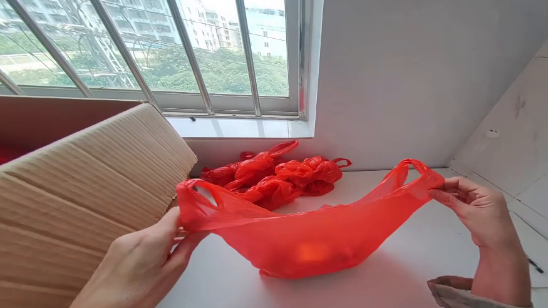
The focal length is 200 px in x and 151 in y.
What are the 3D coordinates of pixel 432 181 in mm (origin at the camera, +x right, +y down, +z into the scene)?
(183, 42, 189)

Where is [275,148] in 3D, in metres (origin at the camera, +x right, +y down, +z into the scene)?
(0.006, -0.017, 0.539)

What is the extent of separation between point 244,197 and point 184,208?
23.1 cm

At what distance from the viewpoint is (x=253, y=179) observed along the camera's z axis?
0.515 metres

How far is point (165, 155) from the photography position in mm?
391

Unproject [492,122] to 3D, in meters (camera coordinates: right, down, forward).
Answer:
(0.595, -0.126, 0.413)

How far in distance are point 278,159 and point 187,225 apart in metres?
0.343

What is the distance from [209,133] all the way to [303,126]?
1.008 feet

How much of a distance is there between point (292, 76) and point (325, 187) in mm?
441

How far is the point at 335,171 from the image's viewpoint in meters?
0.476

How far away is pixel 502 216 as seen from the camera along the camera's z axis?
14.9 centimetres

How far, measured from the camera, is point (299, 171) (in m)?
0.469

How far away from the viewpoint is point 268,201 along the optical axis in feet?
1.503

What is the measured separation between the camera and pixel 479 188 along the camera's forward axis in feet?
0.564

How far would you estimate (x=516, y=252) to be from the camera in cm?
12.8

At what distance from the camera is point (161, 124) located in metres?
0.412
